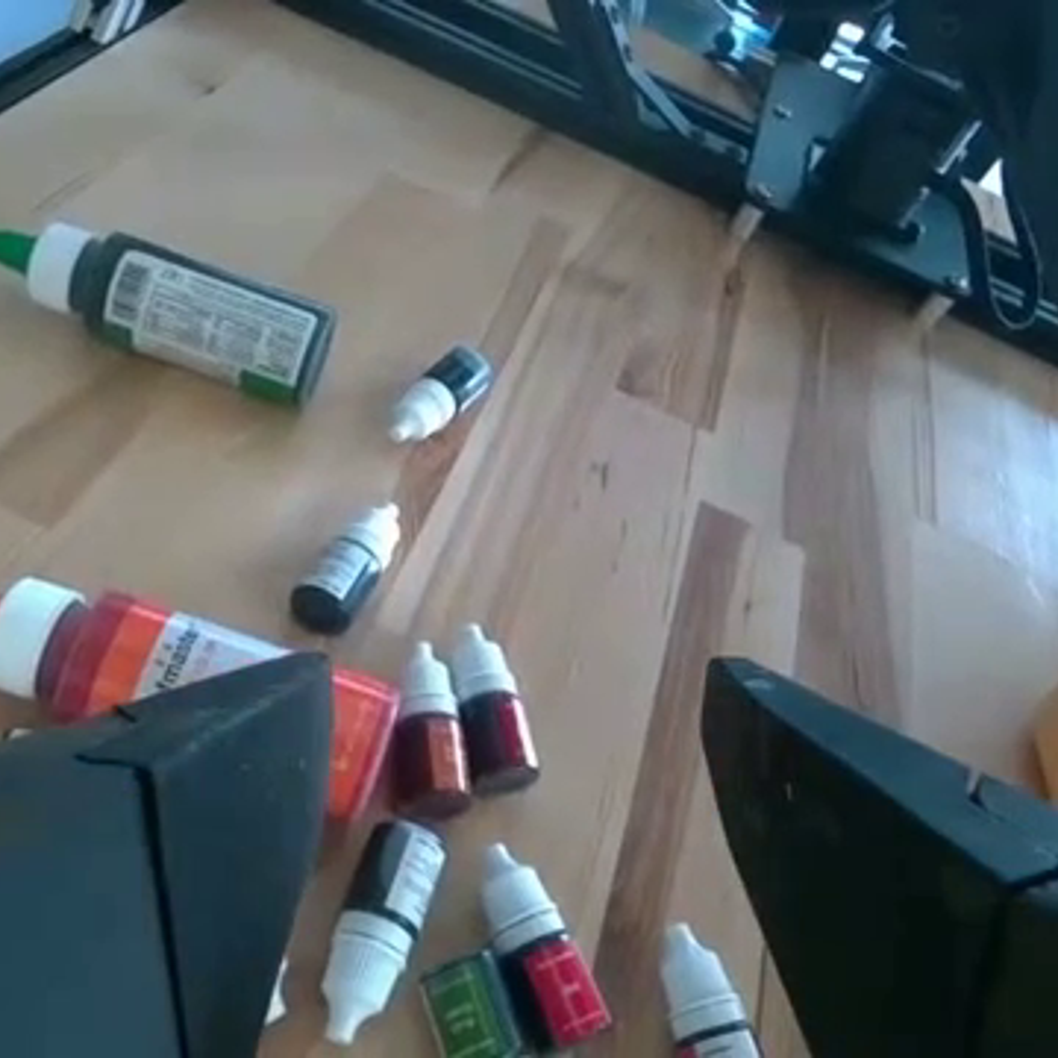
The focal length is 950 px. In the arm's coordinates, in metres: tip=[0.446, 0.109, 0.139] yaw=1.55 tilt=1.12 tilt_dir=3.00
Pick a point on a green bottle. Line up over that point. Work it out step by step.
Green bottle: pixel (171, 307)
Spot straight below the gripper: (334, 1017)
Error right in the picture ~ -0.072 m
Error up in the picture ~ 0.192 m
Picture right, in the arm's axes = (cos(yaw), sin(yaw)) = (cos(1.55), sin(1.55)) = (0.021, 1.000)
Picture up, in the arm's axes = (-sin(yaw), cos(yaw)) = (-1.000, 0.021)
Move = error right * picture right + error up * picture up = -0.072 * (0.021, 1.000) + 0.192 * (-1.000, 0.021) = (-0.194, -0.068) m
Goal = tip + move = (0.446, 0.109) + (-0.194, -0.068) = (0.252, 0.041) m
Distance to move = sqrt((-0.194)**2 + (-0.068)**2) = 0.206 m
Already lined up (within 0.02 m)? 0.206 >= 0.02, so no
